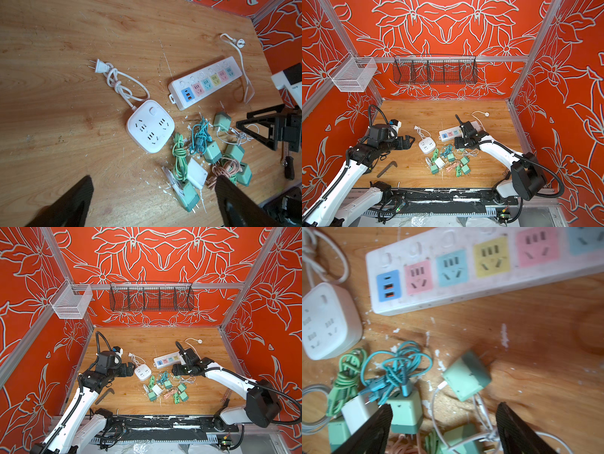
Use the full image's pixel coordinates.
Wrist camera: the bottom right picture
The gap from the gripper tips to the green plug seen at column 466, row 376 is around 59 mm.
